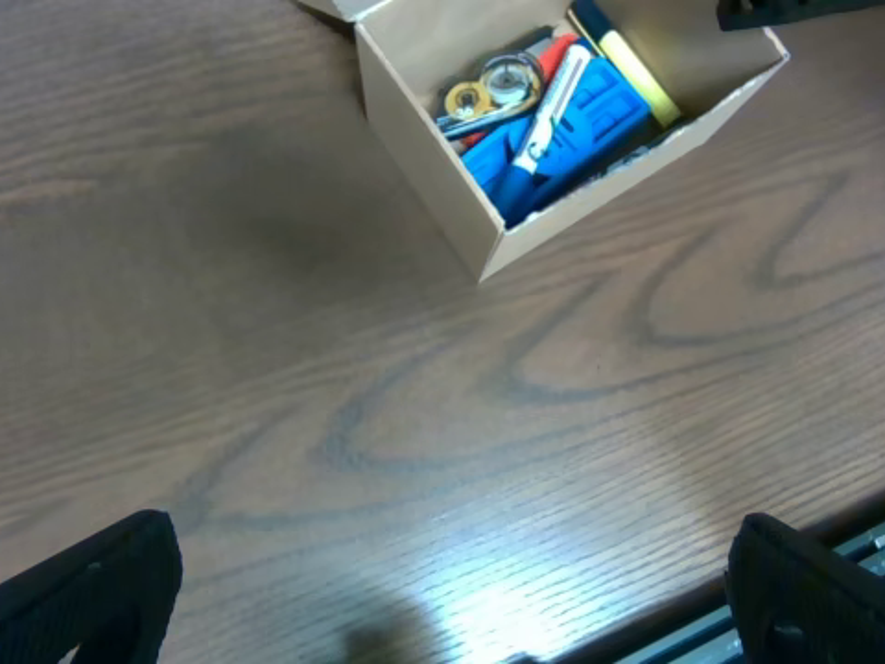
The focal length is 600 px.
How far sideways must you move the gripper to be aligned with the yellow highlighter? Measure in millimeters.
145 to the right
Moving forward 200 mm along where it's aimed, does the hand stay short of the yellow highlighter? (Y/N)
Y.
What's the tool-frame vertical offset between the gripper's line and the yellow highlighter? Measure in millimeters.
33 up
